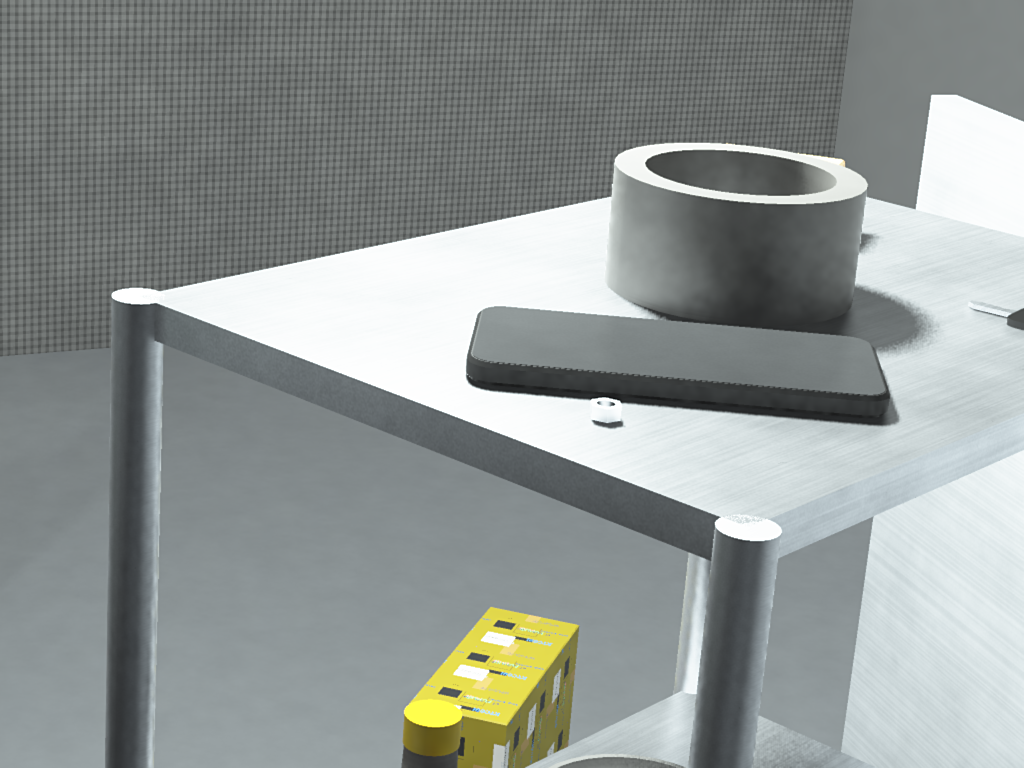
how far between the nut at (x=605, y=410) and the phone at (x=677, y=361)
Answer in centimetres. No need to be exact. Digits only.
5
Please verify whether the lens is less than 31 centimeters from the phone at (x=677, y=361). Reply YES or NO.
NO
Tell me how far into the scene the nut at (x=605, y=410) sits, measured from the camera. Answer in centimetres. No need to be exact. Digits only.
71
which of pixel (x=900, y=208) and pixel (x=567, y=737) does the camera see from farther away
pixel (x=567, y=737)
